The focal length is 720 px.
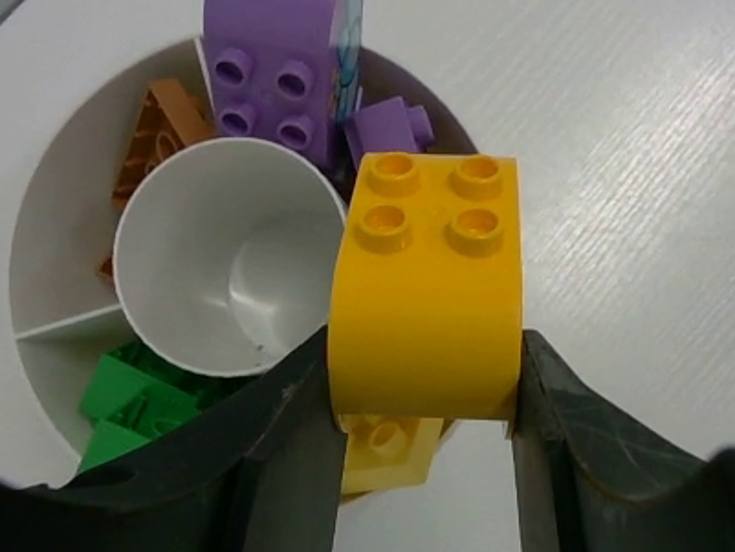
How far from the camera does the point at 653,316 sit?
285 millimetres

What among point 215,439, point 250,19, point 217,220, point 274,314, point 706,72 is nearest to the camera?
point 215,439

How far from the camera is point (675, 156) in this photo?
0.291 meters

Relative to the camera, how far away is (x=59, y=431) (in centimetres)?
21.1

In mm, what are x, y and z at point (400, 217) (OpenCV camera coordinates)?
(6, -11, 131)

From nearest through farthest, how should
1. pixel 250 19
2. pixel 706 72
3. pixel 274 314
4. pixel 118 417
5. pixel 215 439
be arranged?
1. pixel 215 439
2. pixel 250 19
3. pixel 118 417
4. pixel 274 314
5. pixel 706 72

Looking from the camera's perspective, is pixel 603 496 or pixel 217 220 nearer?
pixel 603 496

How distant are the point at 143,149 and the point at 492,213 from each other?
0.144 metres

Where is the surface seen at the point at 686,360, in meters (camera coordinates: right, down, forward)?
(0.131, 0.035, 0.282)

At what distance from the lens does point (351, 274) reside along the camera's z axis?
12.4cm

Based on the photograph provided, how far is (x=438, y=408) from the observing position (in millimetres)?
120

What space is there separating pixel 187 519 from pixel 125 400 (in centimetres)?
16.3

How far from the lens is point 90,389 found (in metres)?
0.220

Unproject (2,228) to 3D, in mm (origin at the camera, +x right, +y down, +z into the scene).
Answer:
(-154, -20, 323)

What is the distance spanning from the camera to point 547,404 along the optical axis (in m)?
0.098

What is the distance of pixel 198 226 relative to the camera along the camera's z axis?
0.757ft

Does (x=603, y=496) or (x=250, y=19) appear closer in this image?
(x=603, y=496)

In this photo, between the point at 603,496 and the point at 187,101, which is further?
the point at 187,101

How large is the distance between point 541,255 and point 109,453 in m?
0.177

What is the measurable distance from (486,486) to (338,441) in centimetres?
17.1

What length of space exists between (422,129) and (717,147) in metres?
0.161

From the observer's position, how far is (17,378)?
1.031 ft

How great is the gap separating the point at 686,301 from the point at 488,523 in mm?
122
